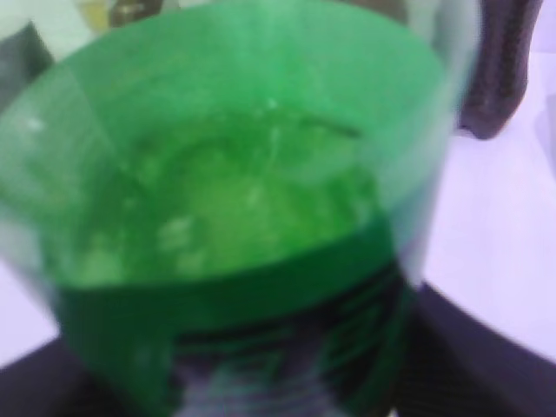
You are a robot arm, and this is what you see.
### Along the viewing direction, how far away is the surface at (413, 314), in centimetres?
8.4

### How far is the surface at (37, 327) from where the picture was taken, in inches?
7.2

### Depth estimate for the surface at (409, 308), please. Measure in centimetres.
8.6

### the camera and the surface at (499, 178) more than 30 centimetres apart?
No.

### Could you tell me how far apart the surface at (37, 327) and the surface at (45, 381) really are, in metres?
0.142

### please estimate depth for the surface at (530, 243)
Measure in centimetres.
18.4

